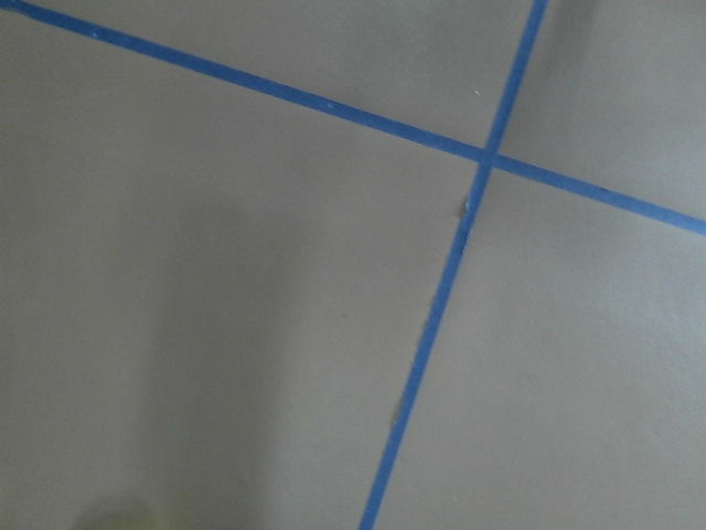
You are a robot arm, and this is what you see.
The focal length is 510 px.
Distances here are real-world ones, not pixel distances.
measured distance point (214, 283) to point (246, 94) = 13 cm
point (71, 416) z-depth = 36 cm
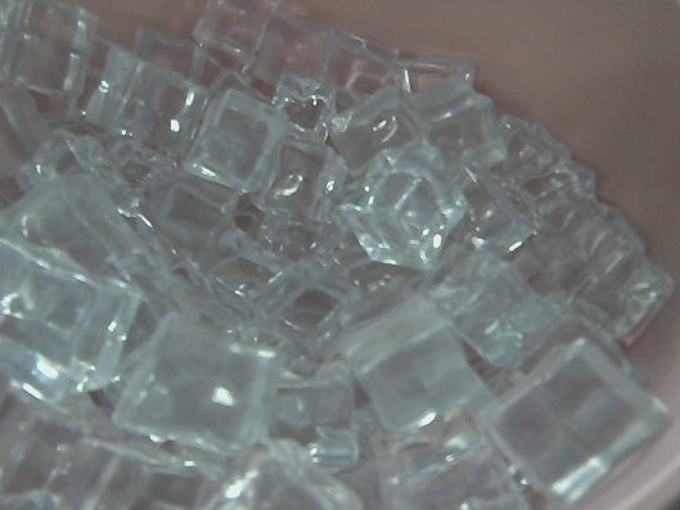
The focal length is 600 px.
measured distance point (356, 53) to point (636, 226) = 10 cm
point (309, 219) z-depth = 18 cm
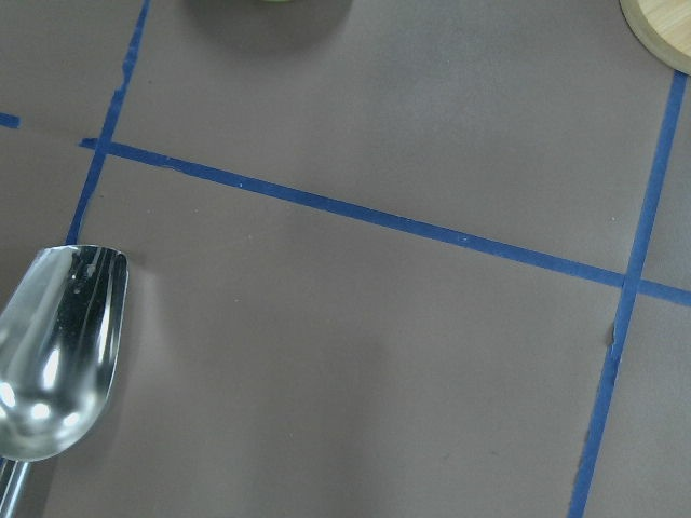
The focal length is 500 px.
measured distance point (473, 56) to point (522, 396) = 25 cm
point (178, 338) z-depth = 37 cm
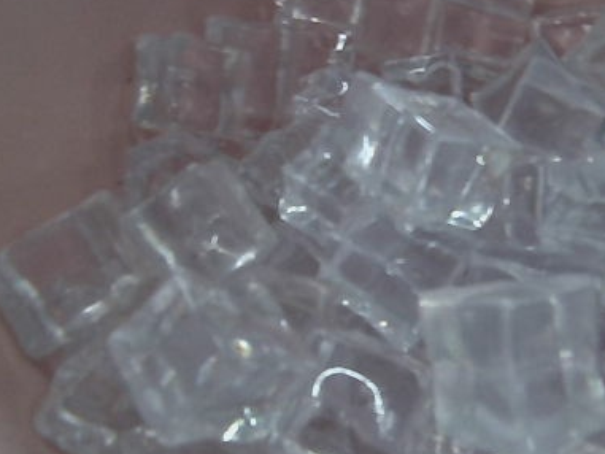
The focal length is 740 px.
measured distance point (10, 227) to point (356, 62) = 10 cm
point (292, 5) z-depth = 19 cm
